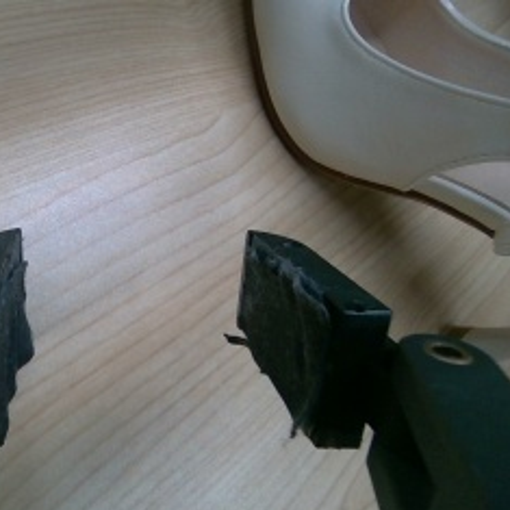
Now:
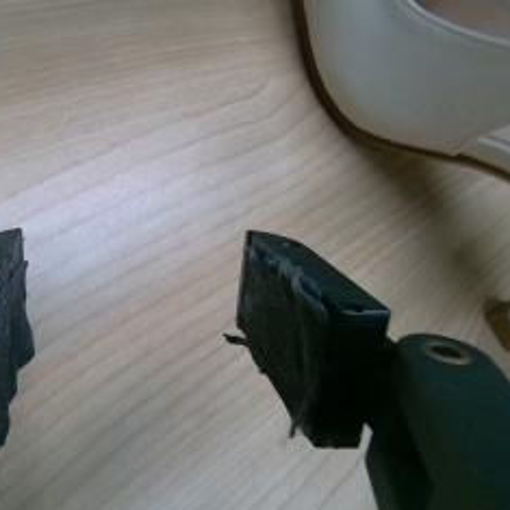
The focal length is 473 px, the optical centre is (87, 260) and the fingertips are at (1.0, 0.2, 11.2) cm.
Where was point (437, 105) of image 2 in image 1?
[388, 143]
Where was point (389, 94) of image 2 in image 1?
[343, 128]
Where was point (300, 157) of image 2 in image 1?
[256, 191]
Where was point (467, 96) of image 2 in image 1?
[417, 136]
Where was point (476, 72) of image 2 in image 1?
[424, 113]
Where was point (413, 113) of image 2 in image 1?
[367, 149]
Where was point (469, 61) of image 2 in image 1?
[418, 102]
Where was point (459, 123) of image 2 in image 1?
[411, 161]
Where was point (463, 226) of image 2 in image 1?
[418, 252]
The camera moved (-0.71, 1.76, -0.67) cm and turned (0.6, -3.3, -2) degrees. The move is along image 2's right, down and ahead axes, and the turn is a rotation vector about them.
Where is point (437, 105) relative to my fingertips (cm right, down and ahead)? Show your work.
In image 1: (388, 143)
Lens distortion: small
With the camera's turn undone = (388, 143) rotated by (-0.6, 3.3, 2) degrees = (431, 155)
Shift in y = 155 - 105 = 50 px
Pixels from centre = 155 - 260 = -105 px
Depth = (focal length * move down - pixels from centre * move ahead) / shift = (473 * 1.76 - (-105) * (-0.67)) / 50 = (832.48 - 70.35) / 50 = 762.13 / 50 = 15.2 cm
Right of the camera ~ 11.4 cm
Down from the camera ~ -5.1 cm
Offset = (right, down, depth) - fingertips = (11.4, -5.1, 15.2) - (1.0, 0.2, 11.2) = (10.4, -5.3, 4.0) cm
Is that point where the fingertips would close? no
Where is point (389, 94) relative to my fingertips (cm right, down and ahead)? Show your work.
In image 1: (343, 128)
Lens distortion: small
With the camera's turn undone = (343, 128) rotated by (-0.6, 3.3, 2) degrees = (383, 139)
Shift in y = 139 - 94 = 45 px
Pixels from centre = 139 - 260 = -121 px
Depth = (focal length * move down - pixels from centre * move ahead) / shift = (473 * 1.76 - (-121) * (-0.67)) / 45 = (832.48 - 81.07) / 45 = 751.41 / 45 = 16.7 cm
Right of the camera = (x - centre x) * depth / focal length = (389 - 87) * 16.7 / 473 = 10.7 cm
Down from the camera = (y - centre y) * depth / focal length = (94 - 260) * 16.7 / 473 = -5.9 cm
Offset = (right, down, depth) - fingertips = (10.7, -5.9, 16.7) - (1.0, 0.2, 11.2) = (9.7, -6.1, 5.5) cm
Is that point where the fingertips would close? no
